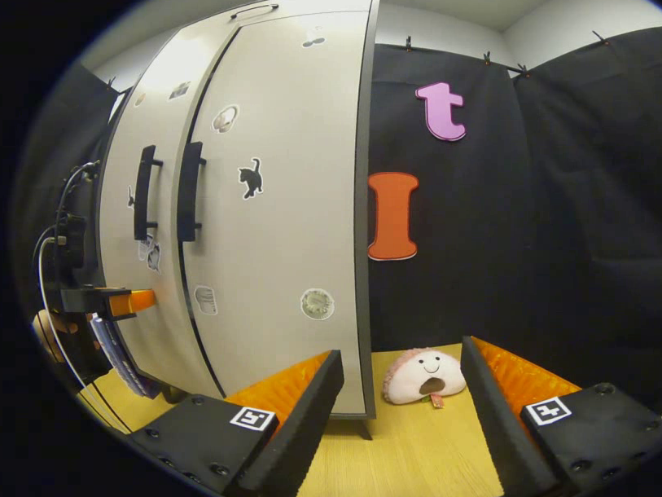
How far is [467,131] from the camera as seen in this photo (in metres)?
0.775

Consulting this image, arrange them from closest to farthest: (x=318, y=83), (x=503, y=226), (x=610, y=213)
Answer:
(x=318, y=83)
(x=610, y=213)
(x=503, y=226)

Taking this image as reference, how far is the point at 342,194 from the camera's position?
312mm

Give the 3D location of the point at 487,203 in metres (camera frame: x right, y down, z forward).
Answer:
(0.561, -0.187, 0.804)

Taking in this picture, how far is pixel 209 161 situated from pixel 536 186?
1.092 meters

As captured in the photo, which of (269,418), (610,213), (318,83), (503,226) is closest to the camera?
(269,418)

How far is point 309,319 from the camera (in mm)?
333

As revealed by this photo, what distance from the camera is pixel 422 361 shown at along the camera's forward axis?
52.3 centimetres

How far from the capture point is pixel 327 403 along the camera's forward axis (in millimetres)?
113

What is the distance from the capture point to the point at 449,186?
2.637ft

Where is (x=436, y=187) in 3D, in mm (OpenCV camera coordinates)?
(355, -236, 807)

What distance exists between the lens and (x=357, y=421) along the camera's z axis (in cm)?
47.2

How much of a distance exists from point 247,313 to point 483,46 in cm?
160.0

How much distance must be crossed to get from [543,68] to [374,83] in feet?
2.541

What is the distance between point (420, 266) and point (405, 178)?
0.349 meters

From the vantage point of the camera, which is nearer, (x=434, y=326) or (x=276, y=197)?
(x=276, y=197)

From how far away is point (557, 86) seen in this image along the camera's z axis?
0.530m

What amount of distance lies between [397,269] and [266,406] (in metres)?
0.802

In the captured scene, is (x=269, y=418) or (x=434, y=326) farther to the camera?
(x=434, y=326)

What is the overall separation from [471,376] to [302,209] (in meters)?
0.269

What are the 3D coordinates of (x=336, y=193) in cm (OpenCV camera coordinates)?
(0.6, -7.6, 31.2)

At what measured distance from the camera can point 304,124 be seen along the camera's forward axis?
30.5cm

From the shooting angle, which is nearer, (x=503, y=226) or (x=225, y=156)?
(x=225, y=156)
